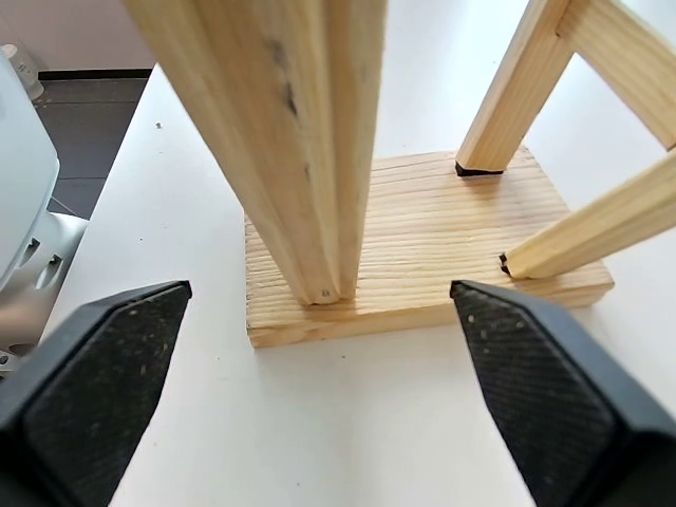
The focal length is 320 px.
the surface at (429, 438) depth (from camera) = 17.5 centimetres.
lens-to-surface at (137, 423) distance = 7.3 centimetres.
straight-line distance the surface at (429, 438) to the surface at (435, 55) = 39.0 centimetres.
the surface at (502, 173) z-depth = 22.8 centimetres.
